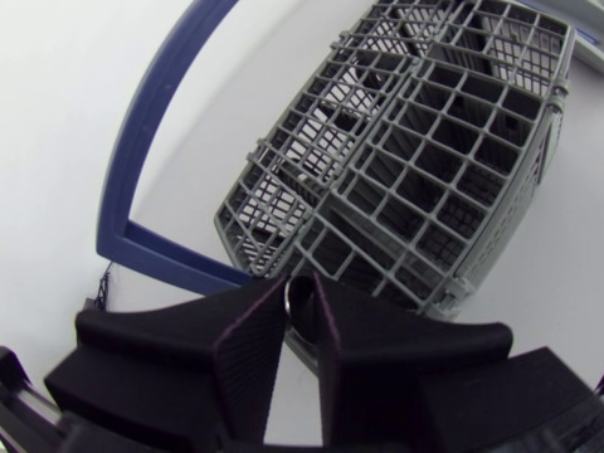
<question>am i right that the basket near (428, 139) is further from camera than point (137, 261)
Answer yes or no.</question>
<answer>yes</answer>
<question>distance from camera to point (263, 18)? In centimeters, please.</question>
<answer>approx. 49.6 centimeters</answer>
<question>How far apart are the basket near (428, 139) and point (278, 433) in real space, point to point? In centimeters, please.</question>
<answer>approx. 29.7 centimeters</answer>
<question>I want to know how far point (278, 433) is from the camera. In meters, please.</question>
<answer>approx. 0.241 meters</answer>
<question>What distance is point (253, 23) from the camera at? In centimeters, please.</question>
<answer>approx. 49.6 centimeters</answer>
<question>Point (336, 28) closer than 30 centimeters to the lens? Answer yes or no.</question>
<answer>no</answer>
